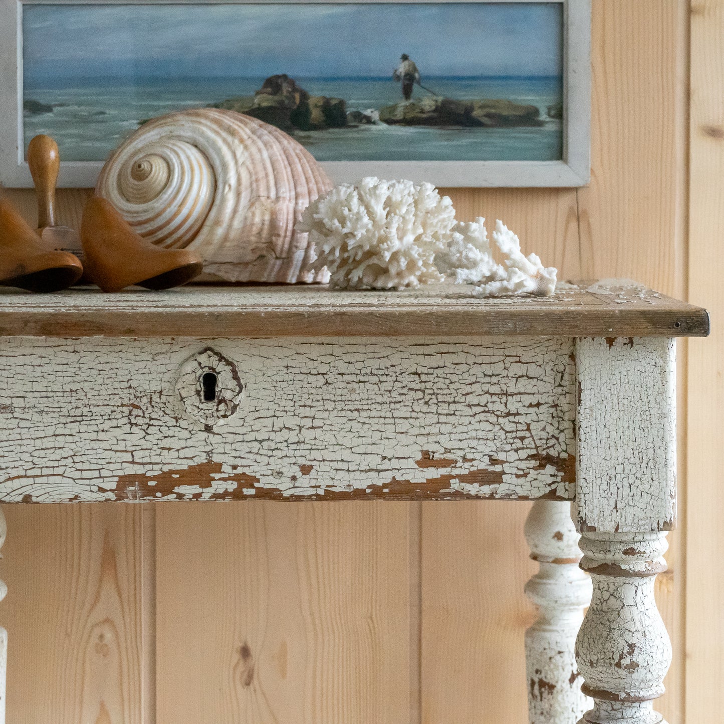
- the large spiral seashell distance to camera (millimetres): 826
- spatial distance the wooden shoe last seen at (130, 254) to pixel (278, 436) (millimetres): 182
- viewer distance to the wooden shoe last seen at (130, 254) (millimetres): 779
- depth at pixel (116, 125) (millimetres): 963
